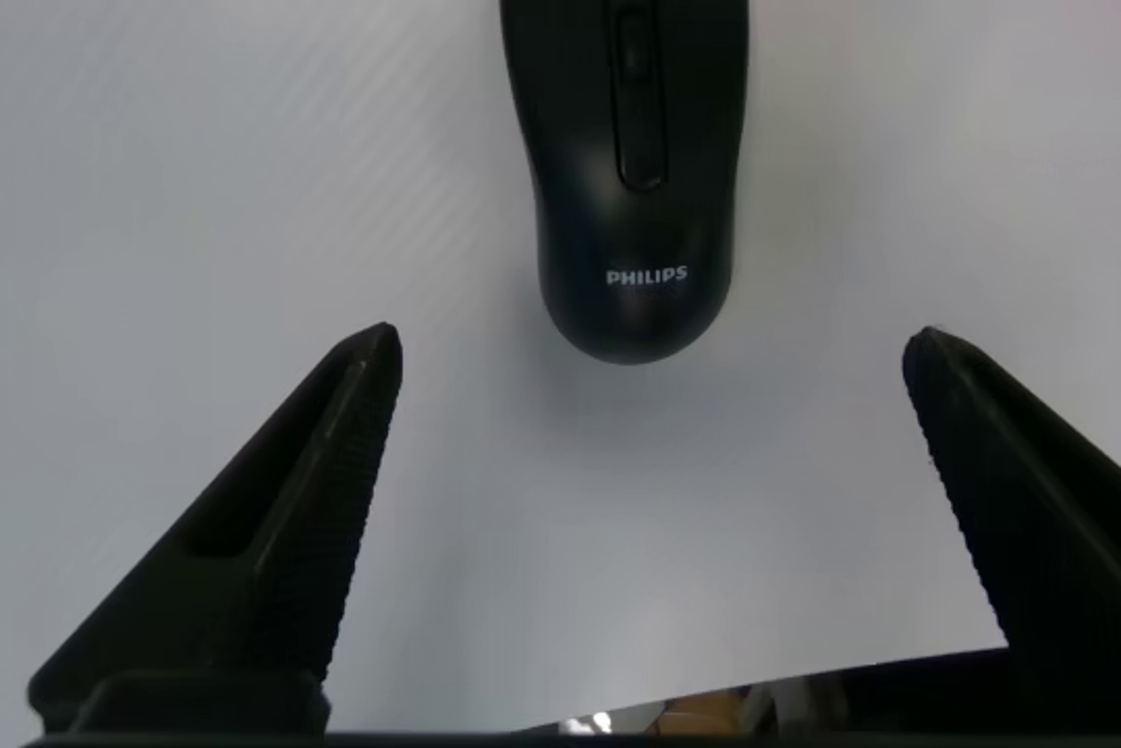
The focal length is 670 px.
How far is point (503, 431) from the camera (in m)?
0.223
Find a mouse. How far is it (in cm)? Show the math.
Position in the image: (625, 65)
Opposite edges: (532, 181), (735, 181)
Size in the image = 735 - 532 = 203 px
Physical size: about 5.0 cm
Depth = focal length * physical size / size in the image = 670 * 5.0 / 203 = 16.5 cm
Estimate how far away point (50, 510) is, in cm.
22.3
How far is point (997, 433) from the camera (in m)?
0.094
